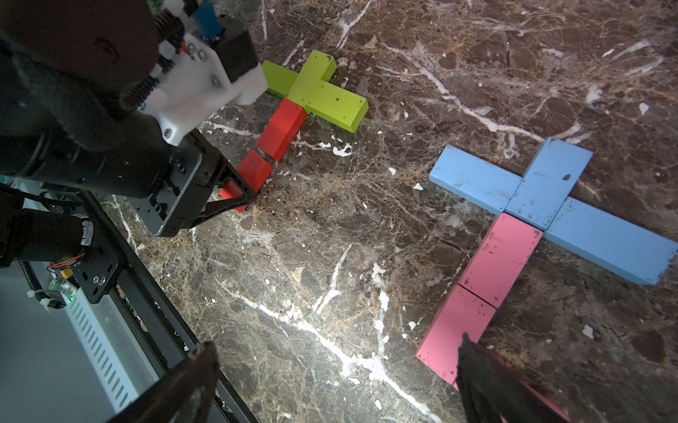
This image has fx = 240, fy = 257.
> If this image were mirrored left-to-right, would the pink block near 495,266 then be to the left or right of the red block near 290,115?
Left.
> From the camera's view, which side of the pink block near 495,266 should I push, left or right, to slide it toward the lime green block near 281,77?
Right.
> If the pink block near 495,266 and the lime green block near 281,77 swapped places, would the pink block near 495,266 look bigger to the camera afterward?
No.
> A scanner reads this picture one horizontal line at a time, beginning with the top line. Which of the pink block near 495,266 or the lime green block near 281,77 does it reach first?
The lime green block.
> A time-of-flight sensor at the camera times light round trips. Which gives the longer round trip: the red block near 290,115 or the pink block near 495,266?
The red block.
